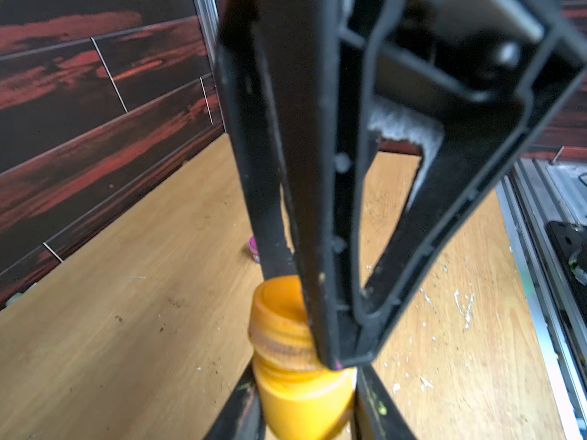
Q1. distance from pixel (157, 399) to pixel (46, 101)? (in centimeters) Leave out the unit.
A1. 41.2

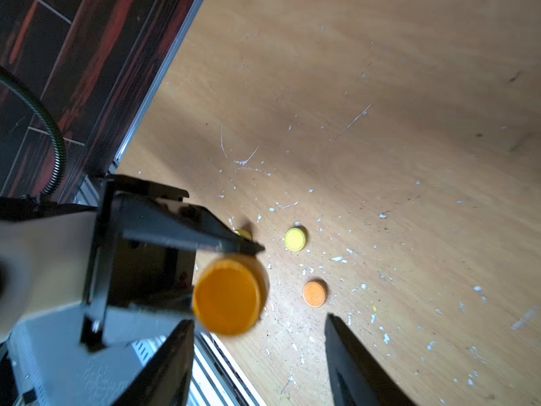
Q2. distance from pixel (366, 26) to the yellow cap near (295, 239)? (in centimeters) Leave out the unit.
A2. 31.8

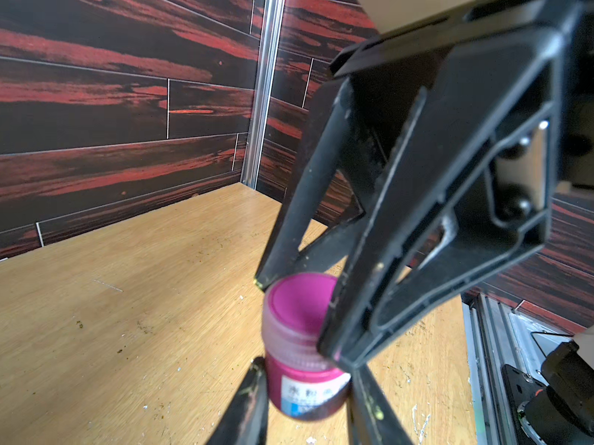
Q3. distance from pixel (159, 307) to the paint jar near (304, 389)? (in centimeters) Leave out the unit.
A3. 37.4

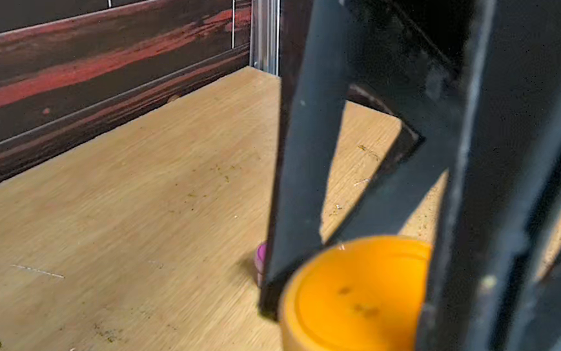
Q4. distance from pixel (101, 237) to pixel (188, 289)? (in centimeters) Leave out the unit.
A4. 11.2

